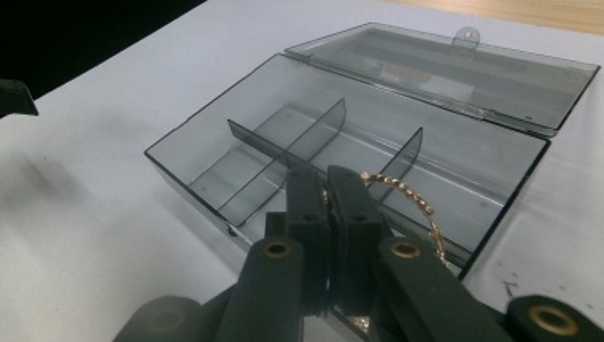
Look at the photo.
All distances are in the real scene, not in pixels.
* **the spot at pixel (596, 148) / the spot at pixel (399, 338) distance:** 20.7 cm
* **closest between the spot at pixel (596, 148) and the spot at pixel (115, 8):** the spot at pixel (596, 148)
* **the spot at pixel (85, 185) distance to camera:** 27.0 cm
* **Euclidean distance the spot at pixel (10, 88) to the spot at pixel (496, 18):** 38.5 cm
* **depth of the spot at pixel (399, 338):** 6.4 cm
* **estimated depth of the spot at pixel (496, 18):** 30.4 cm
